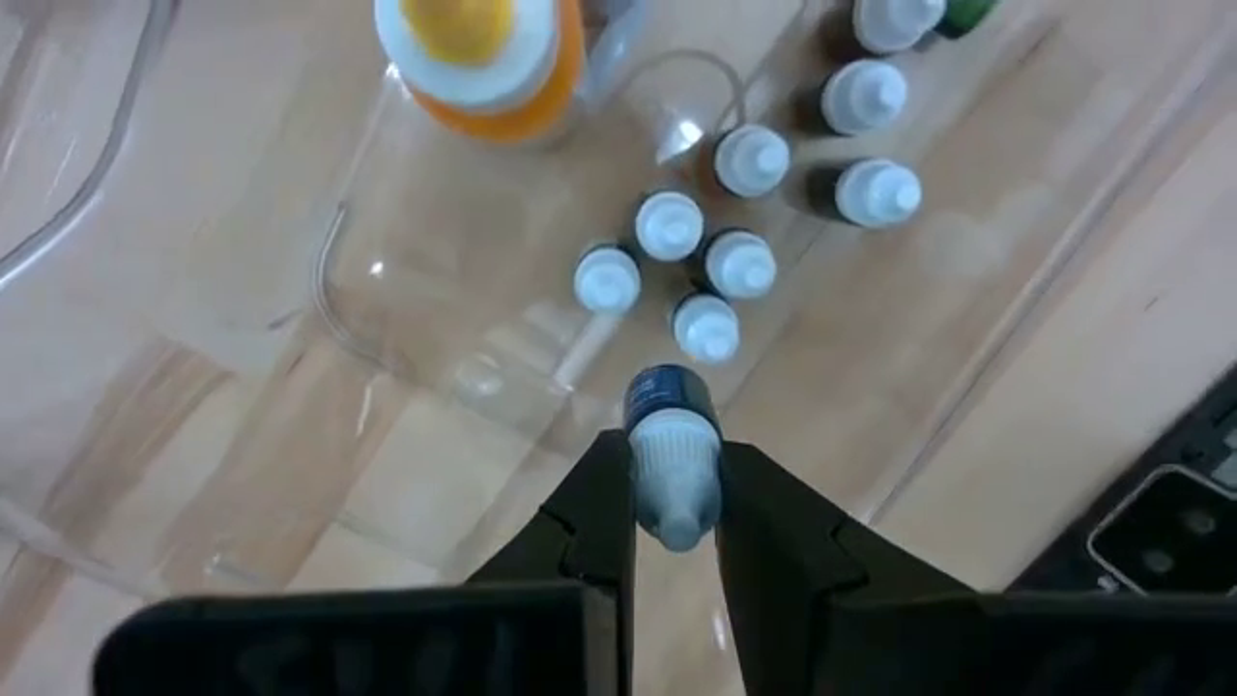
How wide does the clustered bottles measure? Measure in meters. Leave out the unit.
Answer:
0.018
Which is more close to camera, the blue-banded food coloring bottle or the clustered bottles?
Answer:
blue-banded food coloring bottle
